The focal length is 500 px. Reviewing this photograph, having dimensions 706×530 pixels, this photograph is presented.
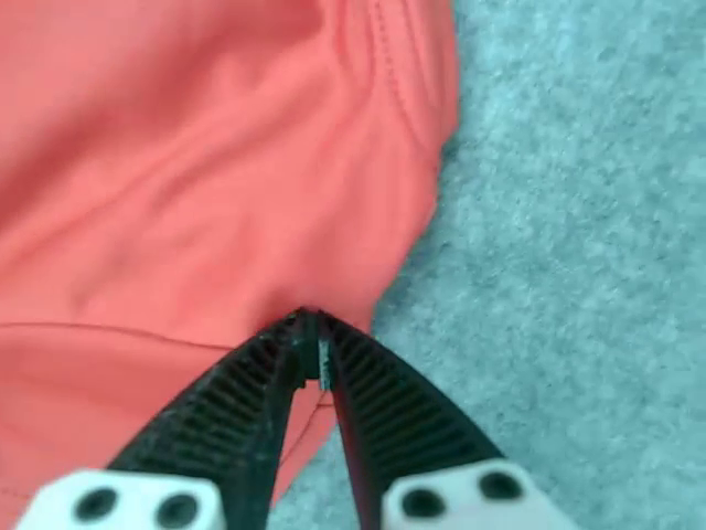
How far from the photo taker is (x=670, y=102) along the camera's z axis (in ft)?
0.474

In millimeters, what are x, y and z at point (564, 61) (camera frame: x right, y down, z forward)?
(60, -54, 138)

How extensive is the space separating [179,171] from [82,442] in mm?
83

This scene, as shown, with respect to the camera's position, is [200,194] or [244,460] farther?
[200,194]

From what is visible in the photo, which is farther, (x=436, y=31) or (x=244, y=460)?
(x=436, y=31)

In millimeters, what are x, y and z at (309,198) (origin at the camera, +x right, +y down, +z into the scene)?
(-10, -16, 132)

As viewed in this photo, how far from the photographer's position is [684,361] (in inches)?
6.44

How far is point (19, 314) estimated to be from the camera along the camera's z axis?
136mm

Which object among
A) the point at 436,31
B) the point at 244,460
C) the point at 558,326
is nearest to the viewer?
the point at 244,460

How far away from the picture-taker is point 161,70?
0.125 meters

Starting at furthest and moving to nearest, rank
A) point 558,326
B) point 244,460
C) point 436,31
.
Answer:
point 558,326, point 436,31, point 244,460

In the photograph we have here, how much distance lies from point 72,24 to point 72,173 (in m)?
0.036

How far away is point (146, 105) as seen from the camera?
12.8 cm

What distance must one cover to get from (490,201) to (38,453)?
150 mm

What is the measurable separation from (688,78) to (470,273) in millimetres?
83

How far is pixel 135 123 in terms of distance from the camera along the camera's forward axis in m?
0.129

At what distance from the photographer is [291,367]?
0.117 metres

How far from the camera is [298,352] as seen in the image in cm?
12.1

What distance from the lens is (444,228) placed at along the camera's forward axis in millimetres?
147

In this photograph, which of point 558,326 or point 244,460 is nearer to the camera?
point 244,460

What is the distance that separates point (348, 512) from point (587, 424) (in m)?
0.085

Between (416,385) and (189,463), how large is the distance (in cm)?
4.5

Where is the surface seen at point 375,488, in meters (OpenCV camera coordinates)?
(0.005, 0.036, 0.080)
